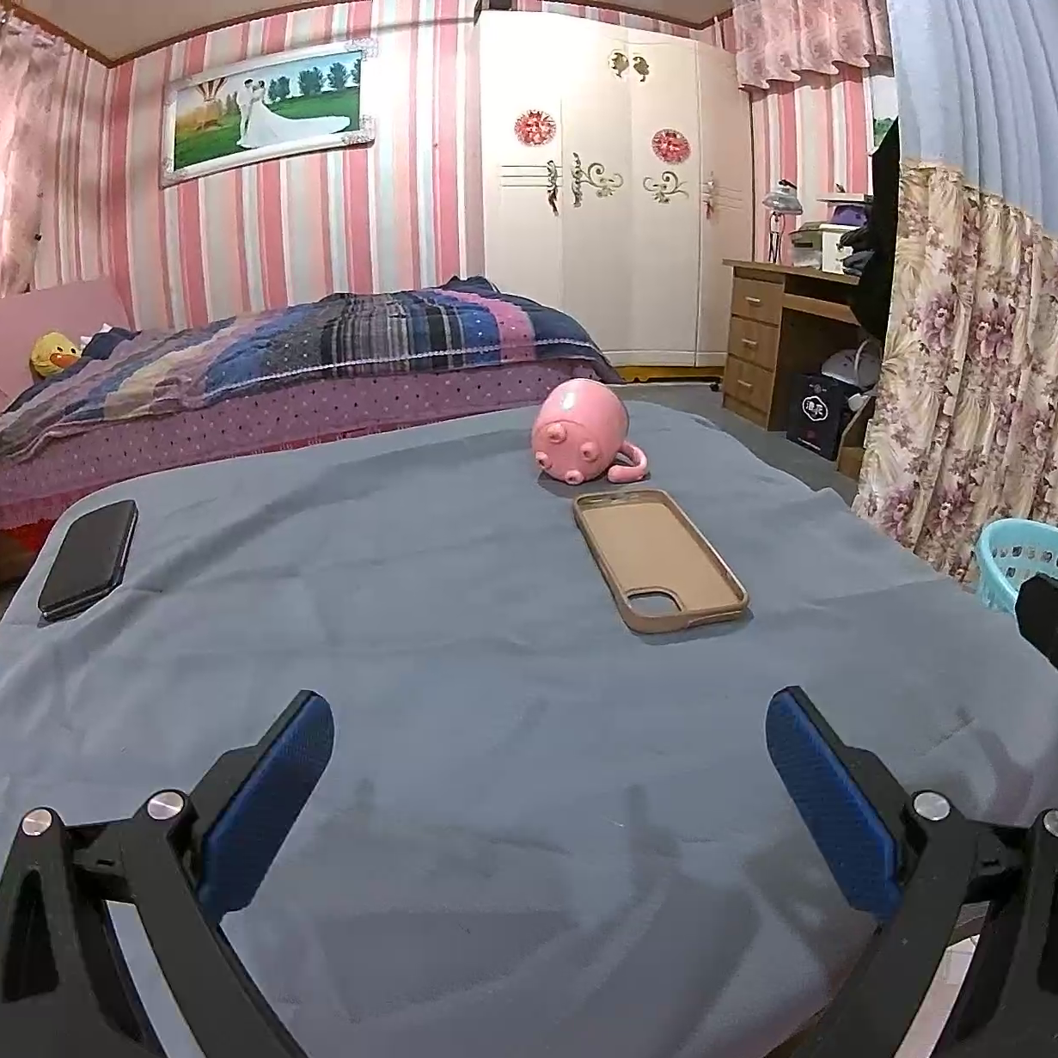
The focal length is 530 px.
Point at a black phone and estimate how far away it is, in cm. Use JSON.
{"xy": [105, 525], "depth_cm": 35.1}
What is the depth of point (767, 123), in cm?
211.6
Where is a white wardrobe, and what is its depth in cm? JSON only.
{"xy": [615, 141], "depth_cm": 215.3}
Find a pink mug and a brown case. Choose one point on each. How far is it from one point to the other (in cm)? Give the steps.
Pink mug: at (582, 420), depth: about 41.7 cm
Brown case: at (644, 545), depth: about 34.8 cm
Offset in the image plane: about 10.6 cm
Depth offset = 41.7 - 34.8 = 6.9 cm
Distance = sqrt(offset in the image plane^2 + depth offset^2) = sqrt(10.6^2 + 6.9^2) = 12.6 cm
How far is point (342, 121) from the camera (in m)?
2.145
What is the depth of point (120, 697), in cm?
21.6
